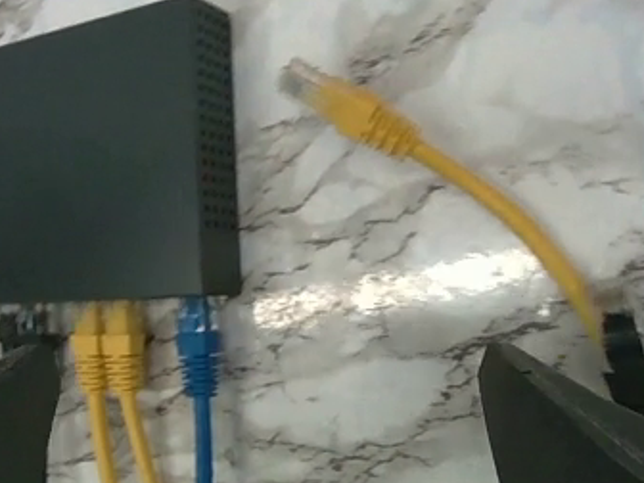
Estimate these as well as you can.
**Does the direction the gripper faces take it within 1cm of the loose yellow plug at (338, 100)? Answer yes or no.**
No

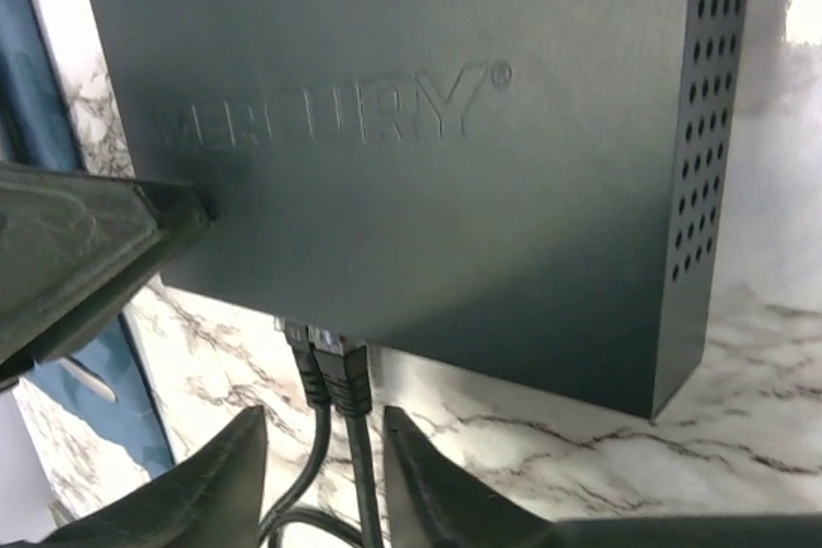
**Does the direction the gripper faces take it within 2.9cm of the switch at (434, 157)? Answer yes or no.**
No

